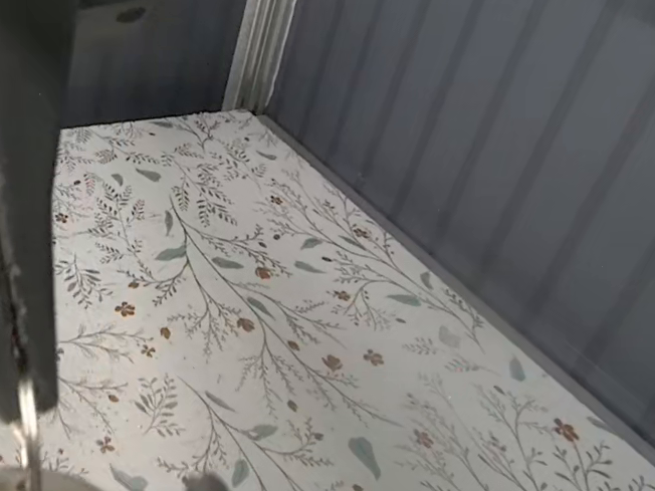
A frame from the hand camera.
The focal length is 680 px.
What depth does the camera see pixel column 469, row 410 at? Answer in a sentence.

The distance from the camera to pixel column 469, row 410 comes out to 637 mm.

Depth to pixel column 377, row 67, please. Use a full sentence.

The distance between the lens and pixel column 377, row 67 is 835 mm.

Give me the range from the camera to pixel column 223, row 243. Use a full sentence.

The image puts pixel column 223, row 243 at a depth of 694 mm.

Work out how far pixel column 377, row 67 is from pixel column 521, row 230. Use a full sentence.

distance from pixel column 377, row 67 to pixel column 521, row 230 is roughly 227 mm

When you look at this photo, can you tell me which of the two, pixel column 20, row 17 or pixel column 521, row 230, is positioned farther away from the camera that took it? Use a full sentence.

Between pixel column 20, row 17 and pixel column 521, row 230, the one lying at greater depth is pixel column 521, row 230.

